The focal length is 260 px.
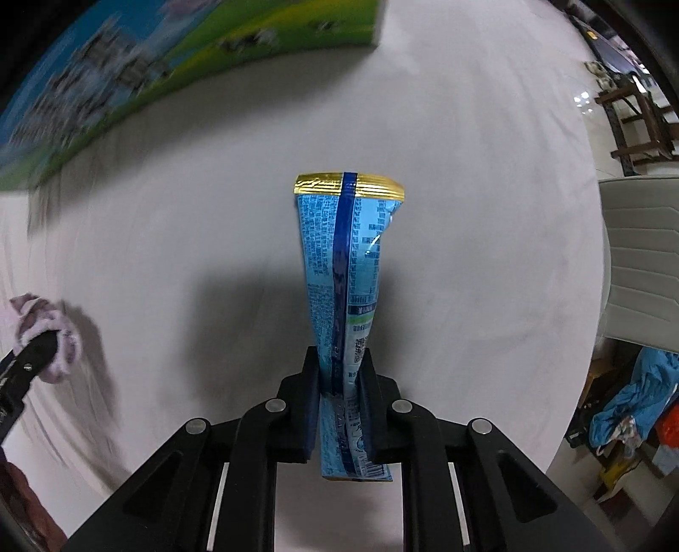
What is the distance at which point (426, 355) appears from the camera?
0.13 m

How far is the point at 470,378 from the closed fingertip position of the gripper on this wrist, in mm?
76

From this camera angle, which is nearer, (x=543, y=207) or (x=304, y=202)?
(x=304, y=202)

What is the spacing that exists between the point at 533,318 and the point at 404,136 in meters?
0.12

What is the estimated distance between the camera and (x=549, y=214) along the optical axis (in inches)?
4.47

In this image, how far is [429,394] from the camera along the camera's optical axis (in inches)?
5.23

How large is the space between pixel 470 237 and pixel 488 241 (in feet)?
0.04

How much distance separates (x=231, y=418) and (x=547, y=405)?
22.5 centimetres

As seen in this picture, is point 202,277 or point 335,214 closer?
point 335,214

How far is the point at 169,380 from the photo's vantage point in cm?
13.3

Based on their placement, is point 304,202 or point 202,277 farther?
point 202,277

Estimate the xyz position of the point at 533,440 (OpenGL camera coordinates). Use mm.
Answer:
(162, -128, -146)

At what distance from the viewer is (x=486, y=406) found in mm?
136

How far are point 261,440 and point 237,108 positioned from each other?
144mm

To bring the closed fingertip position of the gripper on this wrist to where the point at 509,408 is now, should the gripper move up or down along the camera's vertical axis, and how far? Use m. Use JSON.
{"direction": "down", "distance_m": 0.045}

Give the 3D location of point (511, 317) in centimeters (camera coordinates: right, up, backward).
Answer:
(9.7, -1.7, -12.5)

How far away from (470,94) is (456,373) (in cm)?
15.7

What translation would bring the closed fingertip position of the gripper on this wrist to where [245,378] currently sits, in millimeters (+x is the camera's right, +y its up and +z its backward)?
(-53, -13, -2)

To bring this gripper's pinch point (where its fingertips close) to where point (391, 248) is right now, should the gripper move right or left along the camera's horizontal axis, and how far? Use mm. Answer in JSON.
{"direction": "right", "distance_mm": 23}

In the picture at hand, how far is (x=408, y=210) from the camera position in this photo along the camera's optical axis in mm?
115

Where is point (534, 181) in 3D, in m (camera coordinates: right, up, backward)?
(0.111, 0.061, -0.110)

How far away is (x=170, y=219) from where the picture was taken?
0.378ft

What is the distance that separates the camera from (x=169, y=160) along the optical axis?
0.11 meters

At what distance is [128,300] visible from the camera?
4.86 inches

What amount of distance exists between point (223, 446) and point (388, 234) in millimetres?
106
